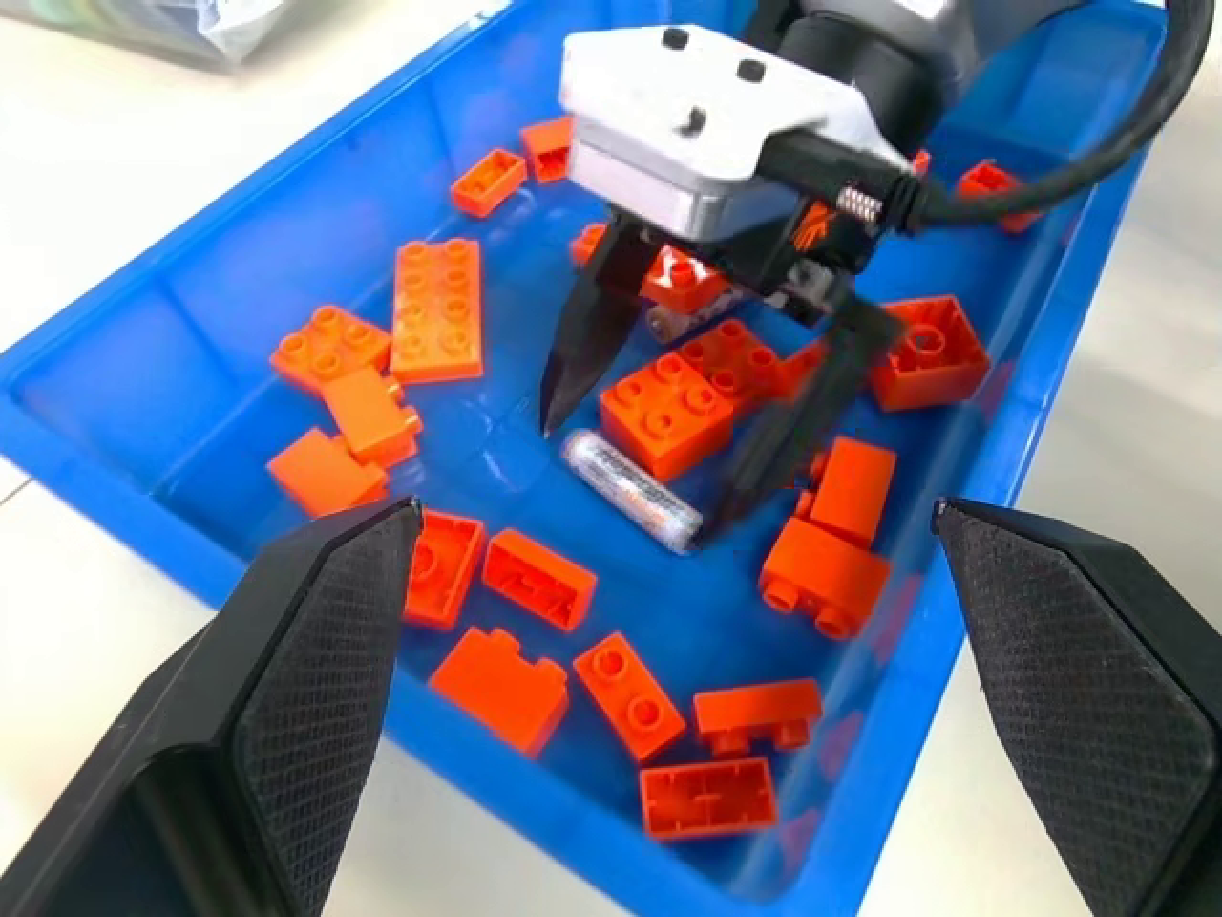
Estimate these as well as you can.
To grasp the orange block at x=631, y=696, what opening width is needed? Answer in centimetres.
=> 1.5
What's the overall length of the orange block at x=631, y=696? Answer in centimetres.
=> 2.9
How far is the orange block at x=631, y=696 from me, looking through this camera? Answer in centimetres.
=> 18.6
What is the depth value of the slim silver battery at x=587, y=453? Answer in centimetres.
=> 22.5
Roughly how far is the orange block at x=631, y=696 from the slim silver battery at x=587, y=453 in the actual scene? Answer in centimetres.
=> 7.3
